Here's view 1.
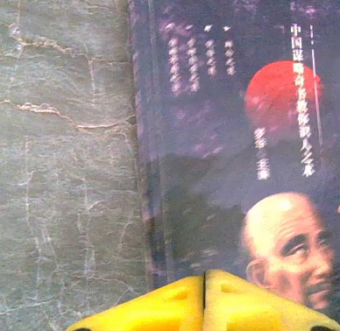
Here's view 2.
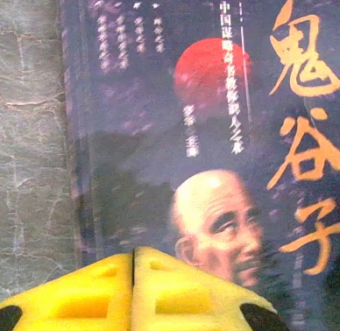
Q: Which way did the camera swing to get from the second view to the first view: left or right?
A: left
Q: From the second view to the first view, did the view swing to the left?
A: yes
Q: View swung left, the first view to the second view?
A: no
